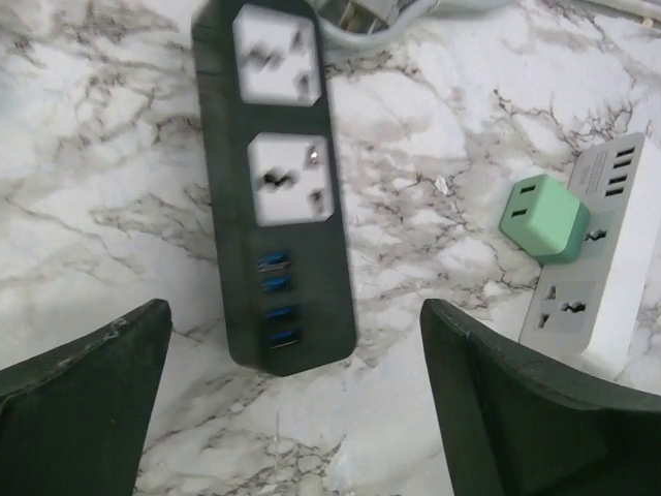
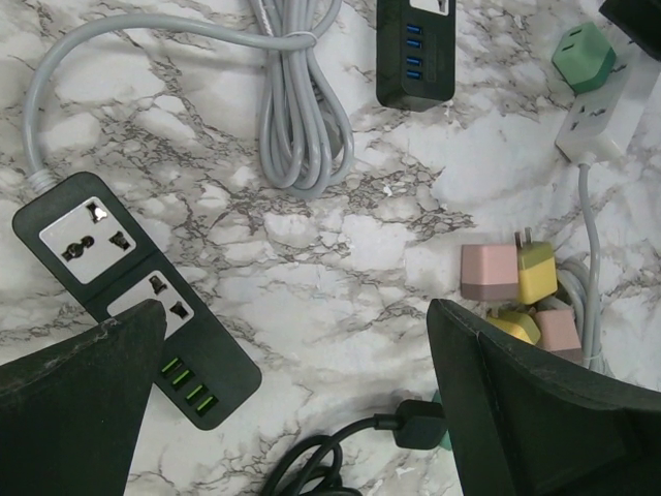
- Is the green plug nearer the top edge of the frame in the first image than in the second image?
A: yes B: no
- B: no
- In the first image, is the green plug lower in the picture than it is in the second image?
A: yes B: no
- A: yes
